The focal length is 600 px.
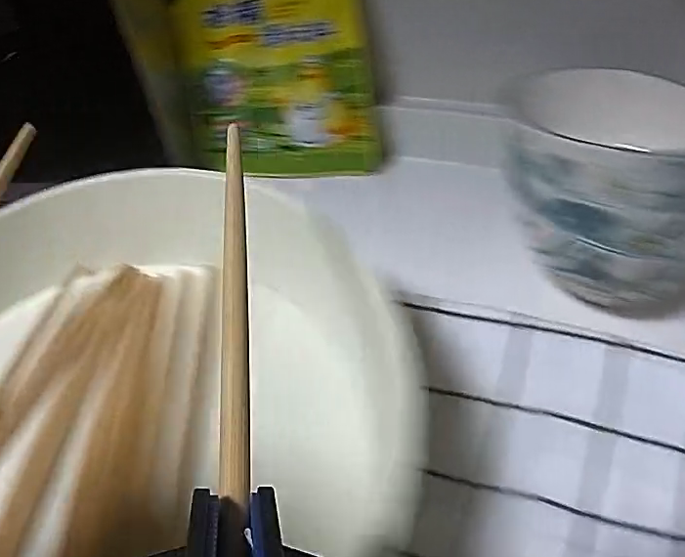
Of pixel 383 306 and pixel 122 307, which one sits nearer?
pixel 383 306

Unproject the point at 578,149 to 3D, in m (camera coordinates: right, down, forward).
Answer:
(0.098, -0.054, 0.230)

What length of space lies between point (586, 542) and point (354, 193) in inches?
10.10

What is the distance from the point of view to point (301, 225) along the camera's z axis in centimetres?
25.1

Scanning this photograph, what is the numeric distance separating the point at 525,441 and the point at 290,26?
27.9 centimetres

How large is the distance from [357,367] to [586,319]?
13.2 cm

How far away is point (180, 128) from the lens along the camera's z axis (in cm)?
39.6

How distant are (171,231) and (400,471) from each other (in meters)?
0.192

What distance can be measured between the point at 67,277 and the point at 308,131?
17.9 centimetres

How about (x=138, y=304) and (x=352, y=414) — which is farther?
(x=138, y=304)

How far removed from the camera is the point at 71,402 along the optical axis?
10.10 inches

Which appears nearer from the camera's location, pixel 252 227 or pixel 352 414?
pixel 352 414

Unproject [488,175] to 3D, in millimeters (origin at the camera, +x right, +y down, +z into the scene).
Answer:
(98, -70, 391)

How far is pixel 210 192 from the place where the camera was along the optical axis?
28.0 cm

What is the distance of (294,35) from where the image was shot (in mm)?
365

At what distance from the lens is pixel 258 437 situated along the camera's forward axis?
237 millimetres

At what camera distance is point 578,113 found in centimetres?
29.8

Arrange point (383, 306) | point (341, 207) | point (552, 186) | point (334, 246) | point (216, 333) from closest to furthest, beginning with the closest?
point (383, 306), point (334, 246), point (552, 186), point (216, 333), point (341, 207)

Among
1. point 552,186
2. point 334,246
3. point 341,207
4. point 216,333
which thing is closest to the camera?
point 334,246

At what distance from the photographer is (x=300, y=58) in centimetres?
37.0

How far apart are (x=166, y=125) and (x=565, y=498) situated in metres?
0.321

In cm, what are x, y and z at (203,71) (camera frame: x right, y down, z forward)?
(-8.9, -14.4, 38.9)

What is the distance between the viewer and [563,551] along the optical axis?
0.687ft
